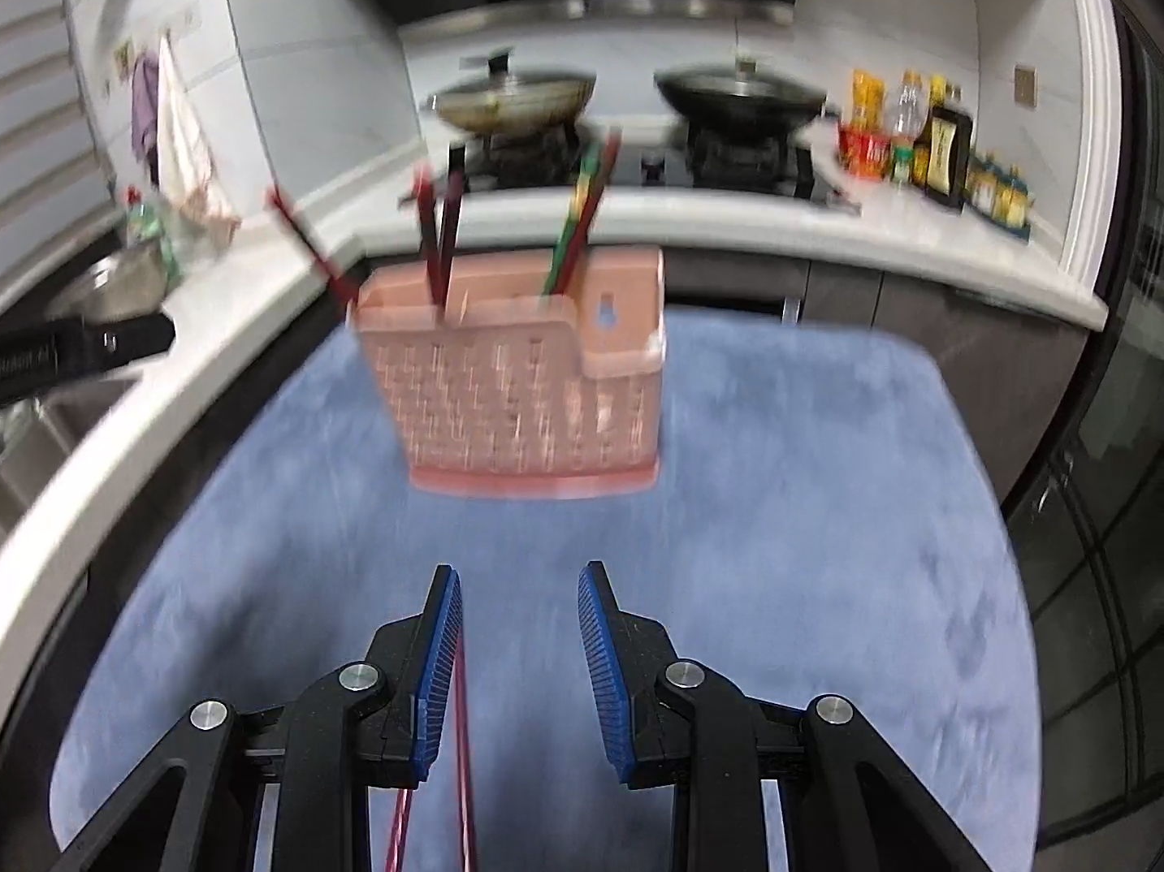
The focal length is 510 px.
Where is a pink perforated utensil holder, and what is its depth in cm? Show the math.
Position in the image: (530, 393)
Edge pixels: (378, 381), (662, 369)
Size in pixels = sqrt((662 - 378)^2 + (381 - 369)^2) = 284 px
Physical size ≈ 17.3 cm
Depth = focal length * physical size / size in pixels = 510 * 17.3 / 284 = 31.1 cm
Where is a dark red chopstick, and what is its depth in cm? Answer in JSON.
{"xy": [344, 287], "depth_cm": 26.1}
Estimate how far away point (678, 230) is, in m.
0.595
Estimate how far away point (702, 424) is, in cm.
38.0
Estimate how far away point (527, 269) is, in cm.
30.4
